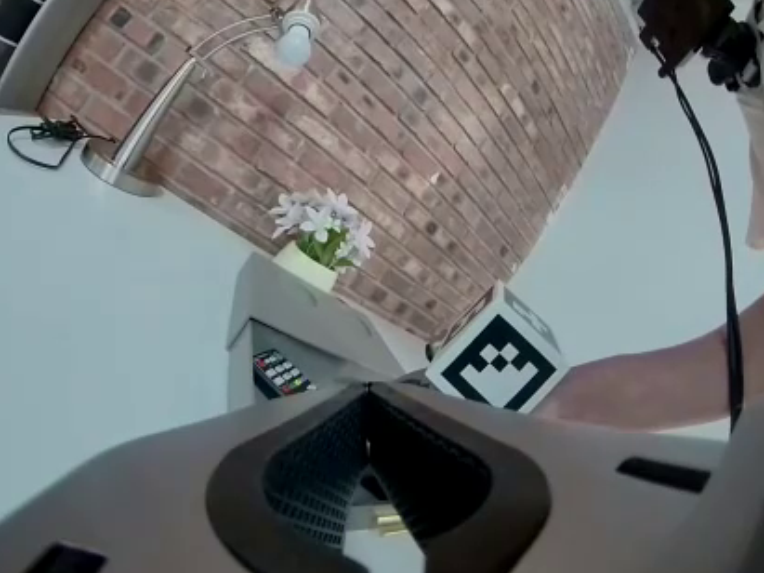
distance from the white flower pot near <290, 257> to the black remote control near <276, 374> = 28 cm
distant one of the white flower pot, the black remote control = the white flower pot
